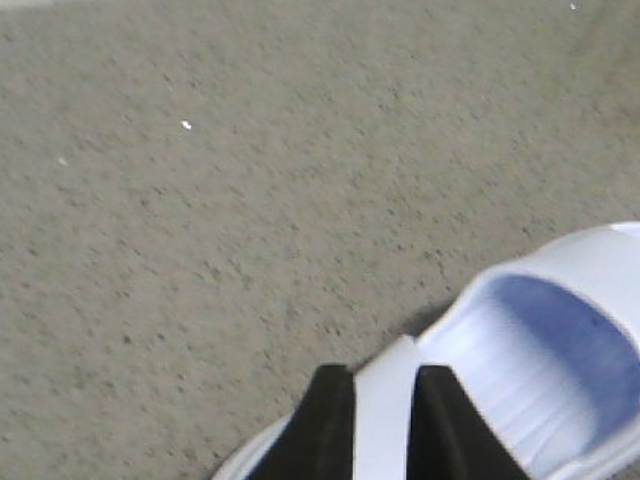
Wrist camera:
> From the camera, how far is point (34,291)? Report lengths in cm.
34.3 cm
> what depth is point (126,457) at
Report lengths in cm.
31.0 cm
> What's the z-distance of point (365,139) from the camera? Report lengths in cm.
47.3 cm
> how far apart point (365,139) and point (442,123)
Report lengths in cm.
6.8 cm
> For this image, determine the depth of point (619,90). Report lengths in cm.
61.1 cm
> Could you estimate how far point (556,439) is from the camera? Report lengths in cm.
31.2 cm
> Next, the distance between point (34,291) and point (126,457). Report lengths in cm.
8.6 cm
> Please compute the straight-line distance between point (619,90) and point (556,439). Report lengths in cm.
39.5 cm
